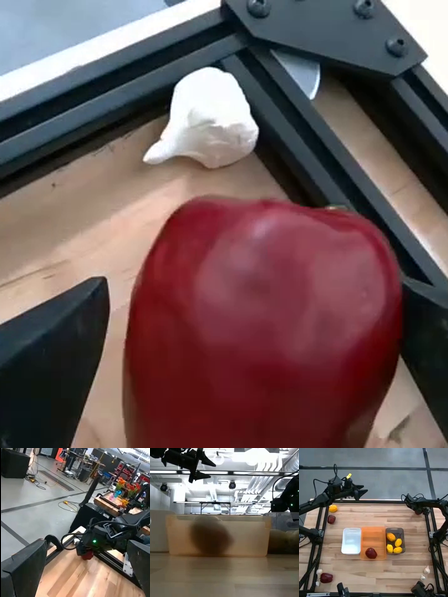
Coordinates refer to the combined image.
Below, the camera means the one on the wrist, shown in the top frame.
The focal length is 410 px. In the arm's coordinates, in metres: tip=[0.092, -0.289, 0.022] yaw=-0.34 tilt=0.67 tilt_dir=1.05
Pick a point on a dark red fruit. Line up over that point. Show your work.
Dark red fruit: pixel (261, 336)
Where the gripper would land: (259, 294)
Gap right in the image ≈ -0.005 m
Gap up in the image ≈ -0.011 m
Image right, in the arm's axes = (cos(yaw), sin(yaw)) = (cos(-0.34), sin(-0.34)) = (0.943, -0.333)
Image up, in the arm's axes = (-sin(yaw), cos(yaw)) = (0.333, 0.943)
Move = gap right × image right + gap up × image up = -0.005 × (0.943, -0.333) + (-0.011) × (0.333, 0.943) = (-0.008, -0.009) m
Target = tip + move = (0.092, -0.289) + (-0.008, -0.009) = (0.084, -0.298) m
Length of the move = √((-0.008)² + (-0.009)²) = 0.012 m
Lined up to begin with (within 0.02 m)? 0.012 < 0.02, so yes
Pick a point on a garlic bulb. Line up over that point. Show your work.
Garlic bulb: pixel (204, 119)
Where the gripper would land: (259, 294)
Gap right in the image ≈ -0.016 m
Gap up in the image ≈ 0.059 m
Image right, in the arm's axes = (cos(yaw), sin(yaw)) = (cos(-0.34), sin(-0.34)) = (0.943, -0.333)
Image up, in the arm's axes = (-sin(yaw), cos(yaw)) = (0.333, 0.943)
Move = gap right × image right + gap up × image up = -0.016 × (0.943, -0.333) + 0.059 × (0.333, 0.943) = (0.005, 0.061) m
Target = tip + move = (0.092, -0.289) + (0.005, 0.061) = (0.097, -0.228) m
Length of the move = √(0.005² + 0.061²) = 0.061 m
Lined up to begin with (within 0.02 m)? 0.061 ≥ 0.02, so no
